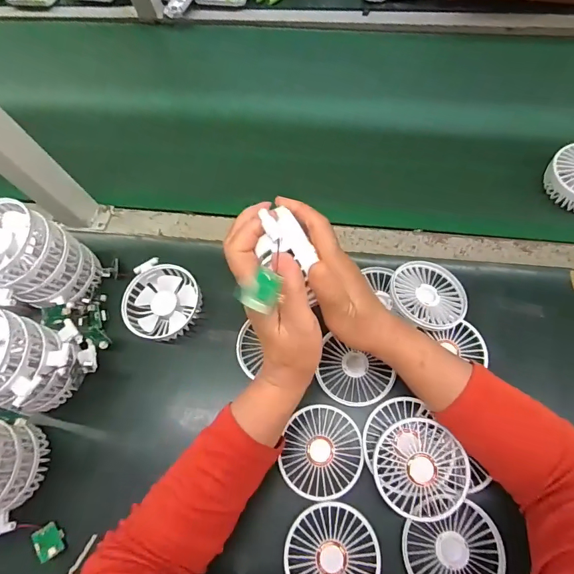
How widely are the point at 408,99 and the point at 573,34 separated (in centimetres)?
31.1

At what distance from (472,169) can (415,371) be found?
385mm

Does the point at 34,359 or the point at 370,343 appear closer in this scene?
the point at 370,343

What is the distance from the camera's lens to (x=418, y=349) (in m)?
0.33

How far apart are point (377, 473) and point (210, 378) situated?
8.10 inches

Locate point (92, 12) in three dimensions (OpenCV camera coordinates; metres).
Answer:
(-0.366, -0.522, 0.748)

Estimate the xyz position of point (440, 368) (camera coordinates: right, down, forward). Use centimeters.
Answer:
(13.0, 6.8, 32.9)

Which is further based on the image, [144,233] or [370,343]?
[144,233]

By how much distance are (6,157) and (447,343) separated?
1.660ft

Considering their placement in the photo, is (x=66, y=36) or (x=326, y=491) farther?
(x=66, y=36)

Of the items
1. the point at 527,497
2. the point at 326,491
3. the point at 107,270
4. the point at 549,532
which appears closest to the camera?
the point at 549,532

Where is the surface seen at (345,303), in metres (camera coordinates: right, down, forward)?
(0.047, 0.012, 0.313)

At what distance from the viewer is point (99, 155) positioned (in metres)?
0.68

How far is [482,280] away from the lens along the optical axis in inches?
17.73

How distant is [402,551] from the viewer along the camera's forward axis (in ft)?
1.22

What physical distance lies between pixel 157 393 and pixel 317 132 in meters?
0.53

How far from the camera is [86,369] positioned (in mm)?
433

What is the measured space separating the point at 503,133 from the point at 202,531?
0.60 m

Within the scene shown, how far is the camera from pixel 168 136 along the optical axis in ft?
2.35

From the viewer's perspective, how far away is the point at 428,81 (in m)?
0.62

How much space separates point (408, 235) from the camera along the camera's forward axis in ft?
1.61

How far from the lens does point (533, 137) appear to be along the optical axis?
0.50 metres

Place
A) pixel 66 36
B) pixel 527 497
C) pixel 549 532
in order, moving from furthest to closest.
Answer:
pixel 66 36 > pixel 527 497 > pixel 549 532
